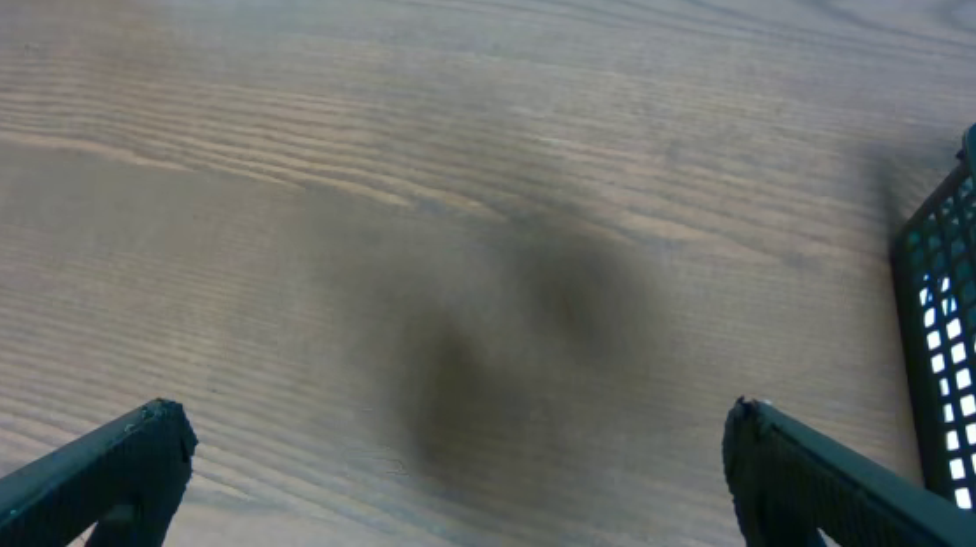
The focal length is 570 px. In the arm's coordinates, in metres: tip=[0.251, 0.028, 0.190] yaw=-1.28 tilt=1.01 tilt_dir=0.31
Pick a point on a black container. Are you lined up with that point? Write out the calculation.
Black container: at (950, 241)
Spot straight below the gripper: (460, 530)
Gap right in the picture ≈ 0.238 m
Gap up in the picture ≈ 0.120 m
Picture right, in the arm's axes = (cos(yaw), sin(yaw)) = (cos(-1.28), sin(-1.28)) = (0.287, -0.958)
Picture up, in the arm's axes = (-sin(yaw), cos(yaw)) = (0.958, 0.287)
Move = gap right · picture right + gap up · picture up = 0.238 · (0.287, -0.958) + 0.120 · (0.958, 0.287) = (0.183, -0.194) m
Target = tip + move = (0.251, 0.028) + (0.183, -0.194) = (0.434, -0.166) m
Length of the move = √(0.183² + (-0.194)²) = 0.267 m
Lined up (within 0.02 m)? 0.267 ≥ 0.02, so no
